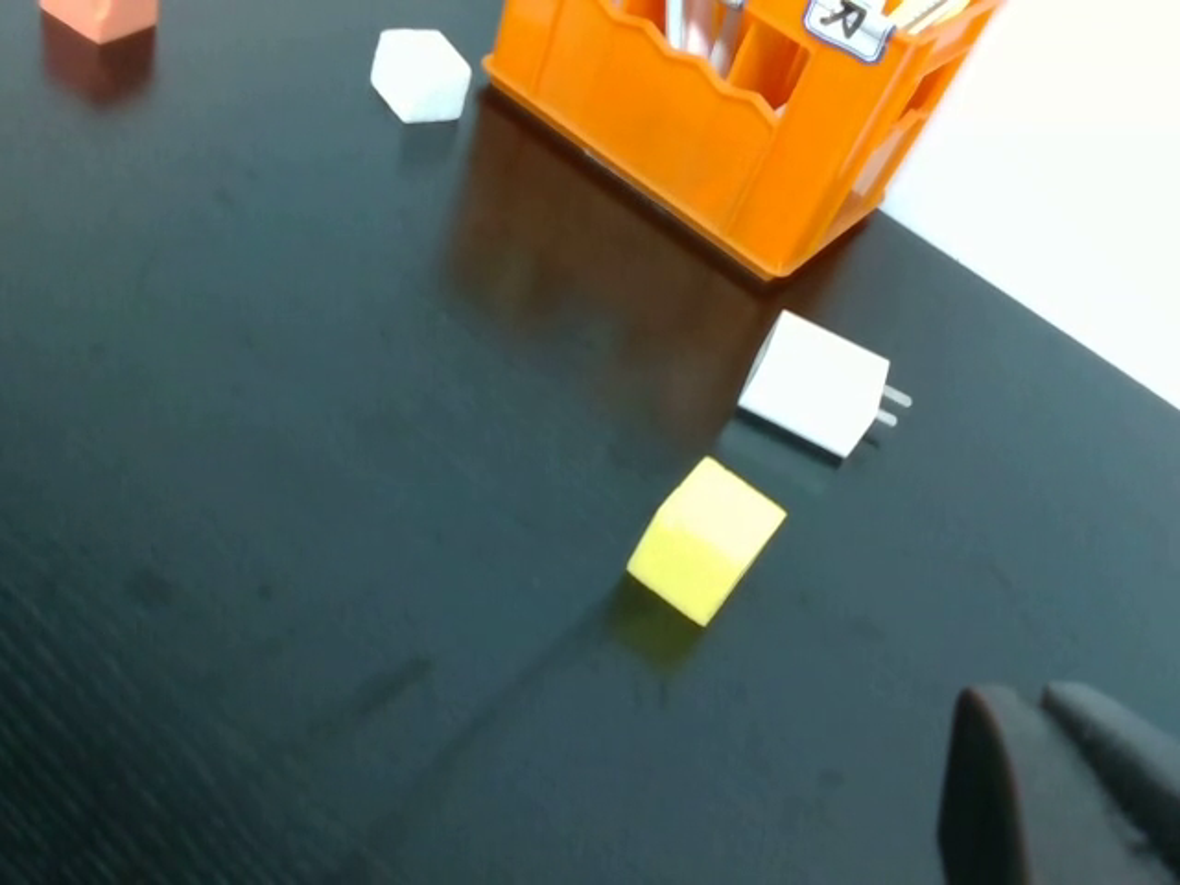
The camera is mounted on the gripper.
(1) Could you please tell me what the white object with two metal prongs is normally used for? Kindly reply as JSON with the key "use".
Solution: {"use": "plugging into a power outlet to charge or power a device"}
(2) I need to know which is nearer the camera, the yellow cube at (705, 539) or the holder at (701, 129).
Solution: the yellow cube
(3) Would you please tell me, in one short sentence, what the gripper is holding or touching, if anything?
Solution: The gripper does not appear to be holding or touching anything.
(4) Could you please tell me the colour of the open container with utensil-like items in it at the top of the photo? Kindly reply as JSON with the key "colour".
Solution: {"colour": "orange"}
